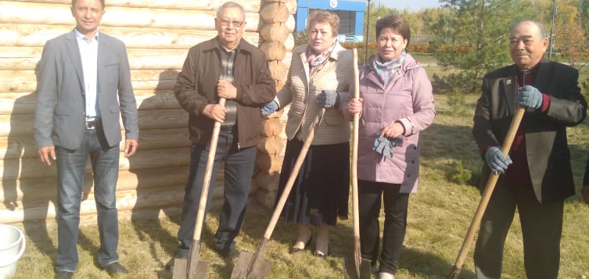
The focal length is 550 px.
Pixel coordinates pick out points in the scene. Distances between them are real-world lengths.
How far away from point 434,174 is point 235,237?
392 centimetres

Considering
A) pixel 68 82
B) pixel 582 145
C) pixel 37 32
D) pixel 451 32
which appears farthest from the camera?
pixel 451 32

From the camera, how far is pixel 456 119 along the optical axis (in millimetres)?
13429

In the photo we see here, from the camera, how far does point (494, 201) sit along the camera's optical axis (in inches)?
155

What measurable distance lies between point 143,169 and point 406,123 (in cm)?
303

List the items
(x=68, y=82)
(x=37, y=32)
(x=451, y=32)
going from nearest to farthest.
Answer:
(x=68, y=82)
(x=37, y=32)
(x=451, y=32)

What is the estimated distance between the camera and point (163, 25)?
556 cm

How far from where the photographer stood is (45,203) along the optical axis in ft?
17.6

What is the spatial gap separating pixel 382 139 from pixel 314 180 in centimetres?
93

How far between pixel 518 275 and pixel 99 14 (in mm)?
3928

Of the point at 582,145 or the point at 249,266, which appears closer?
the point at 249,266

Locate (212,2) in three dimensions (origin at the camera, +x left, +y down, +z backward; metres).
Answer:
(0.86, -1.44, -5.75)

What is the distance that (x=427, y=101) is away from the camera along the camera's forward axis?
4.02 meters

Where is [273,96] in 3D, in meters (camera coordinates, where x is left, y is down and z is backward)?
(0.17, -0.35, -4.50)

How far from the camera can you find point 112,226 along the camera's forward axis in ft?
14.6

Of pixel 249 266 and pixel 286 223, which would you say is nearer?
pixel 249 266

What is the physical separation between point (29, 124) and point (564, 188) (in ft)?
14.7

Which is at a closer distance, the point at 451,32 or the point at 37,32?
the point at 37,32

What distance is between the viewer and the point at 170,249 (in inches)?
197

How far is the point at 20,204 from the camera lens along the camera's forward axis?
5.28 m

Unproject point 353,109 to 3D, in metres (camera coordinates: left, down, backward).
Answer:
(-0.44, -0.22, -4.01)

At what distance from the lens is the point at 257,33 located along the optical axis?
19.6 ft

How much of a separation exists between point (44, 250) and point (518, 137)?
3966 mm
